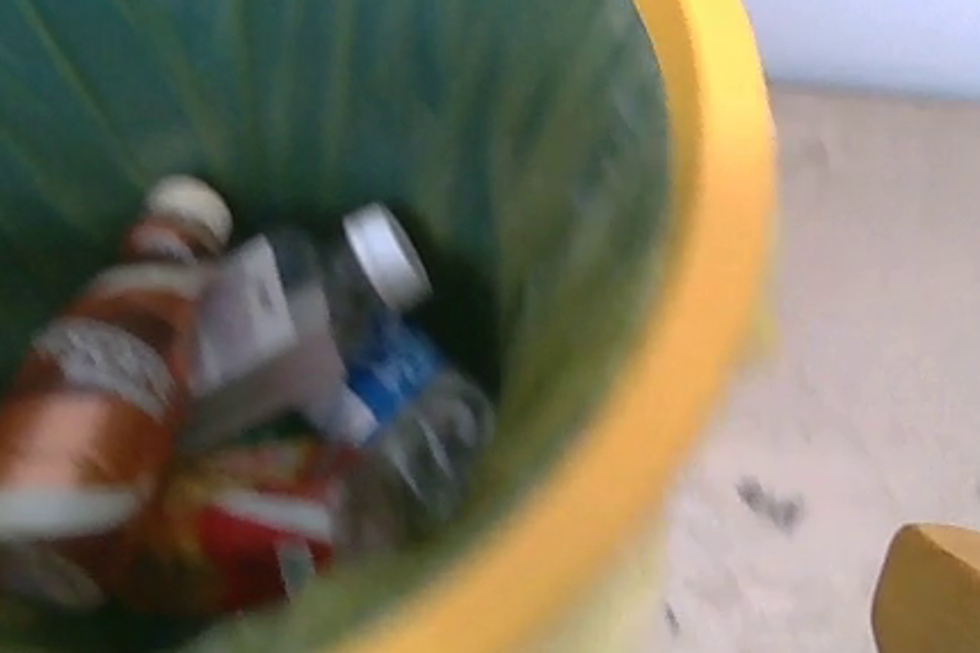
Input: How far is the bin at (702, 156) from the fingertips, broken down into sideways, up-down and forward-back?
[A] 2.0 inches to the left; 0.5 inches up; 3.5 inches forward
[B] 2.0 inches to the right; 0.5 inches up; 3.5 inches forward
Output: B
